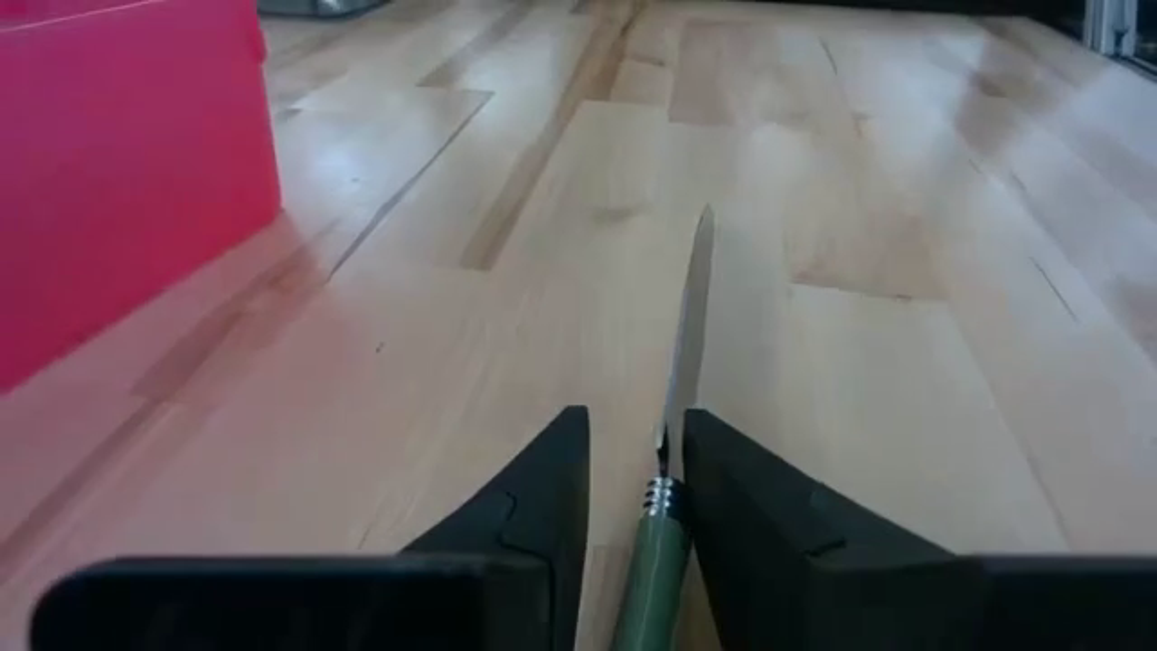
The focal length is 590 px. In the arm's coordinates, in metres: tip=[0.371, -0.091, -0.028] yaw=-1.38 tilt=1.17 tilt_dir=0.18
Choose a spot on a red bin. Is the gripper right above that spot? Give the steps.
Red bin: at (109, 172)
Where the gripper would land: (629, 494)
Offset right in the image ≈ -0.125 m
Offset up in the image ≈ 0.061 m
Image right, in the arm's axes = (cos(yaw), sin(yaw)) = (cos(-1.38), sin(-1.38)) = (0.190, -0.982)
Image up, in the arm's axes = (-sin(yaw), cos(yaw)) = (0.982, 0.190)
Move = offset right × image right + offset up × image up = -0.125 × (0.190, -0.982) + 0.061 × (0.982, 0.190) = (0.036, 0.134) m
New position = tip + move = (0.371, -0.091) + (0.036, 0.134) = (0.407, 0.043) m
Distance to move = √(0.036² + 0.134²) = 0.139 m
Lined up (within 0.02 m)? 0.139 ≥ 0.02, so no
